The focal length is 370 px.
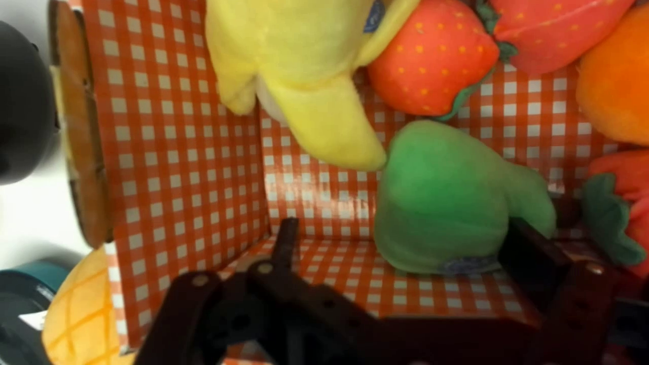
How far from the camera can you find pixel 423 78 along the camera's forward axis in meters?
0.152

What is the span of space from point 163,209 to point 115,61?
0.060 metres

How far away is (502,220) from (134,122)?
0.151 m

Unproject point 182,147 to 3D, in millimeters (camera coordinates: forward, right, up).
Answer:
(167, -64, 16)

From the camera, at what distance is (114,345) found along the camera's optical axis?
0.560ft

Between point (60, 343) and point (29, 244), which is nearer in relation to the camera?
point (60, 343)

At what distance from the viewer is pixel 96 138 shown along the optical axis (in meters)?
0.129

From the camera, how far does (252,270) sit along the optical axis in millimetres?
114

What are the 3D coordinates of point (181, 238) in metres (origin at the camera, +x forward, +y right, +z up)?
(0.165, -0.064, -0.024)

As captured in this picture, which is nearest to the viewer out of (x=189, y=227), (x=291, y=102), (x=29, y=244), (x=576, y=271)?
(x=576, y=271)

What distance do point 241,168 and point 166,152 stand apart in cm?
4.7

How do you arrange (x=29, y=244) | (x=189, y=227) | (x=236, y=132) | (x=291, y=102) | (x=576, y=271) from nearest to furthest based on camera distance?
1. (x=576, y=271)
2. (x=291, y=102)
3. (x=189, y=227)
4. (x=236, y=132)
5. (x=29, y=244)

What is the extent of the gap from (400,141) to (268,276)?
8.2 centimetres

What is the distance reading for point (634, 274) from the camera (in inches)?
5.91

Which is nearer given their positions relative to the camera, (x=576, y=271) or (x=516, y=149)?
(x=576, y=271)

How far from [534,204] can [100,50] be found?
18.1 centimetres

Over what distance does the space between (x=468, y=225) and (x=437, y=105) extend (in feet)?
0.171

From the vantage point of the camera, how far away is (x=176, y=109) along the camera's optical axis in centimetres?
16.4

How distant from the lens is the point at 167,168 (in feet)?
0.523

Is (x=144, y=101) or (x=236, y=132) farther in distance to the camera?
(x=236, y=132)

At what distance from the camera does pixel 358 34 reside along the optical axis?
13.1cm

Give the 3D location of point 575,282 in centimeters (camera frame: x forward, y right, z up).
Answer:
(10.4, 7.0, -2.8)

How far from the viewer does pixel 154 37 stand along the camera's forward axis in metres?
0.155
